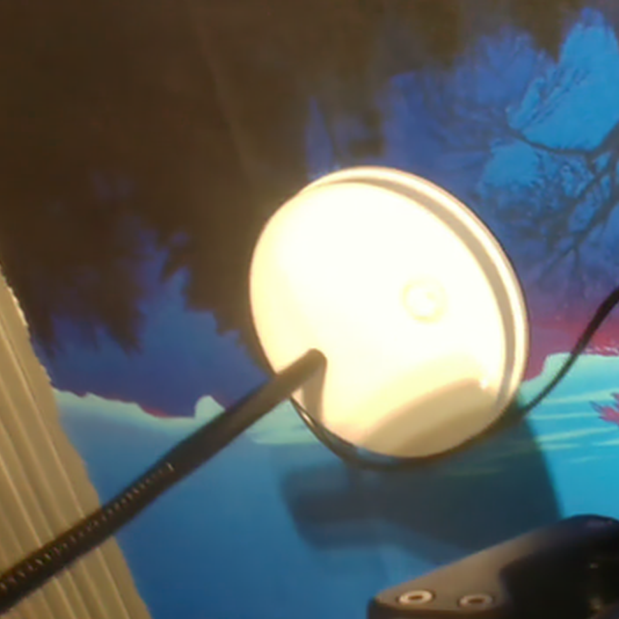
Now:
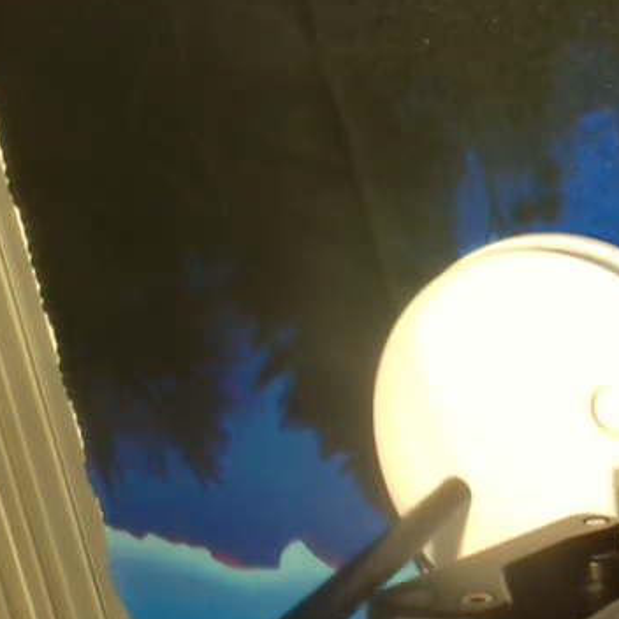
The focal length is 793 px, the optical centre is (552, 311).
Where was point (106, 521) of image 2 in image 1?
[53, 384]
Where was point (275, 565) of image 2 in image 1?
[191, 414]
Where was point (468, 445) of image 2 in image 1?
[322, 327]
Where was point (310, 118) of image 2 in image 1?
[183, 64]
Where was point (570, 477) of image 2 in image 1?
[394, 349]
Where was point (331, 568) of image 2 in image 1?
hidden
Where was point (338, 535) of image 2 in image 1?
[236, 390]
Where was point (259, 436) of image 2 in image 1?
[169, 317]
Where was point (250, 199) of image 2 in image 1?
[141, 128]
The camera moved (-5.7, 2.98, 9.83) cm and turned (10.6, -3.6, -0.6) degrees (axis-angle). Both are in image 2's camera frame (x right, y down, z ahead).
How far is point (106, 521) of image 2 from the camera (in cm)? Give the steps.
In image 1: (53, 384)
Lens distortion: small
With the camera's turn undone = (53, 384) rotated by (-10.6, 3.6, 0.6) degrees = (103, 526)
Shift in y = 526 − 521 = 5 px, too small to triangulate
Depth by eye ≈ 42.3 cm
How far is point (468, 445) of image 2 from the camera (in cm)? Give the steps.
In image 1: (322, 327)
Lens distortion: small
With the camera's turn undone = (322, 327) rotated by (-10.6, 3.6, 0.6) degrees = (370, 472)
Shift in x = 370 − 468 = -98 px
Pixels from centre = 370 − 552 = -182 px
Depth = (focal length × move right − pixels from centre × move ahead) / shift = (793 × (-5.7) − (-182) × 9.83) / (-98) = (-4520.1 − (-1789.06)) / (-98) = -2731.04 / (-98) = 27.9 cm
